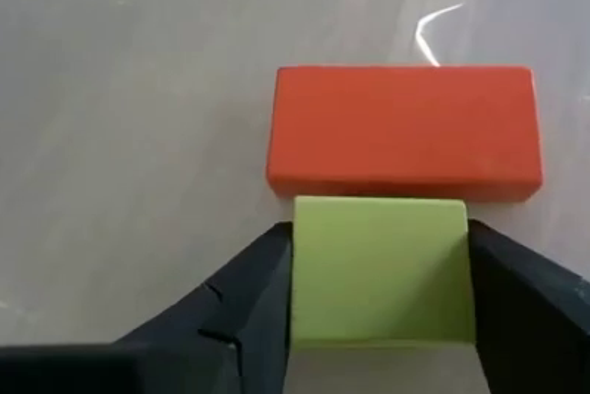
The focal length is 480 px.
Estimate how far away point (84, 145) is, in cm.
12.2
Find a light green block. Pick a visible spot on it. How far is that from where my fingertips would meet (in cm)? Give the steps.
Where the fingertips would meet: pixel (388, 248), depth ≈ 10.9 cm
Light green block: pixel (382, 275), depth ≈ 9.3 cm
Forward = object depth - fingertip depth = 9.3 - 10.9 = -1.6 cm
Right of the fingertips ≈ -0.3 cm
Down from the fingertips ≈ 0.3 cm
Total distance = √(forward² + right² + down²) = √((-1.6)² + (-0.3)² + 0.3²) = 1.7 cm
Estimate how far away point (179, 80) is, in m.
0.127
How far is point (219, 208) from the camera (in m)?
0.113
